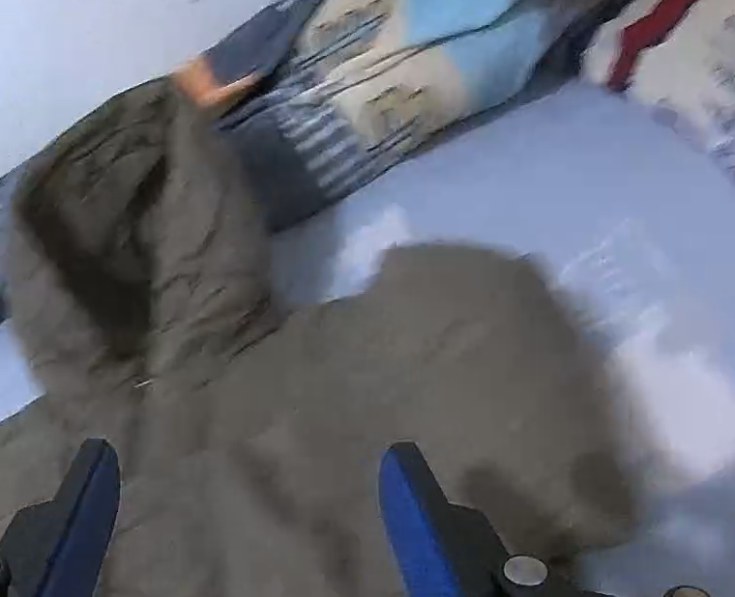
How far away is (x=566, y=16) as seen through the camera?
0.602 m

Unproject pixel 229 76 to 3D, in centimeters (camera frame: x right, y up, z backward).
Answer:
(-16.2, 27.5, -68.4)

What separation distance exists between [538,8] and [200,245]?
1.451 ft

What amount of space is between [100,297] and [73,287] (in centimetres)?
4.3

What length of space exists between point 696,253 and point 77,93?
1006mm

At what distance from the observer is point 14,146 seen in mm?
970

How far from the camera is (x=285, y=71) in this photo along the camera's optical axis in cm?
67.8

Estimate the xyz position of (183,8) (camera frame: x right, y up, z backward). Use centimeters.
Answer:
(-30.1, 51.0, -91.2)

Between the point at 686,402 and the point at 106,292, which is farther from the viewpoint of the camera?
the point at 106,292

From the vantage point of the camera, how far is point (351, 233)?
58.4cm

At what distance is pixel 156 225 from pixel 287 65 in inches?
10.74

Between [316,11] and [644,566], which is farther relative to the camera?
[316,11]

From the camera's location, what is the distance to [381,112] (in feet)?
1.958

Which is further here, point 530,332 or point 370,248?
point 370,248

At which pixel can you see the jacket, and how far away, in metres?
(307, 550), 0.280 metres

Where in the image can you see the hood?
(142, 248)

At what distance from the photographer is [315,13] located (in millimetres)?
663

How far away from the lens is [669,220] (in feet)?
1.458

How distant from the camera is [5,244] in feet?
1.540
